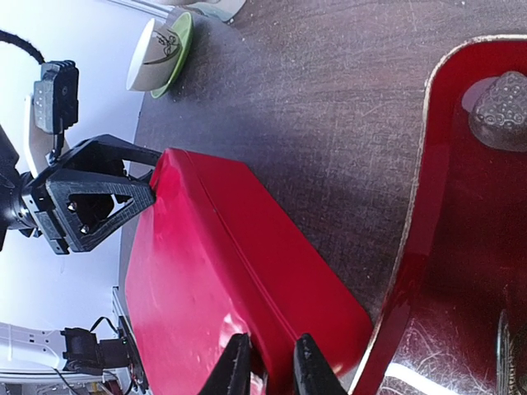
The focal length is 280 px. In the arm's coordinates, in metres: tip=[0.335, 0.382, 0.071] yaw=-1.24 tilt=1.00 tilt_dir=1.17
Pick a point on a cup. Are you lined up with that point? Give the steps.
Cup: at (154, 59)
Going straight down, the gripper lands at: (272, 345)
Offset right in the picture ≈ -0.236 m
Offset up in the picture ≈ 0.279 m
Picture right, in the arm's axes = (cos(yaw), sin(yaw)) = (cos(-1.24), sin(-1.24)) = (0.325, -0.946)
Picture up, in the arm's axes = (-sin(yaw), cos(yaw)) = (0.946, 0.325)
Move = offset right * picture right + offset up * picture up = -0.236 * (0.325, -0.946) + 0.279 * (0.946, 0.325) = (0.187, 0.314) m
New position = tip + move = (0.335, 0.382) + (0.187, 0.314) = (0.522, 0.696) m
Length of the move = sqrt(0.187^2 + 0.314^2) = 0.365 m
Lined up (within 0.02 m)? 0.365 >= 0.02, so no
